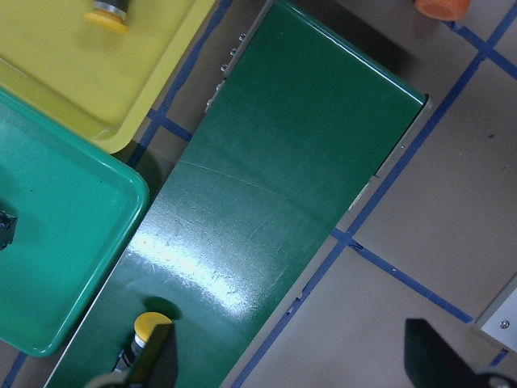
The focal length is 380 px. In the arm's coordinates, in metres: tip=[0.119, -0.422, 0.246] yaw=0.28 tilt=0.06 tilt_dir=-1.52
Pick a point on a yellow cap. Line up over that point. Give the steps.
Yellow cap: at (146, 322)
Spot straight below the gripper: (276, 224)
Error right in the image ~ -0.123 m
Error up in the image ~ -0.092 m
Image right, in the arm's axes = (cos(yaw), sin(yaw)) = (cos(0.28), sin(0.28)) = (0.961, 0.276)
Image up, in the arm's axes = (-sin(yaw), cos(yaw)) = (-0.276, 0.961)
Move = error right * image right + error up * image up = -0.123 * (0.961, 0.276) + (-0.092) * (-0.276, 0.961) = (-0.093, -0.122) m
New position = tip + move = (0.119, -0.422) + (-0.093, -0.122) = (0.026, -0.544) m
Length of the move = sqrt((-0.093)**2 + (-0.122)**2) = 0.153 m
Lined up already (within 0.02 m)? 0.153 >= 0.02, so no
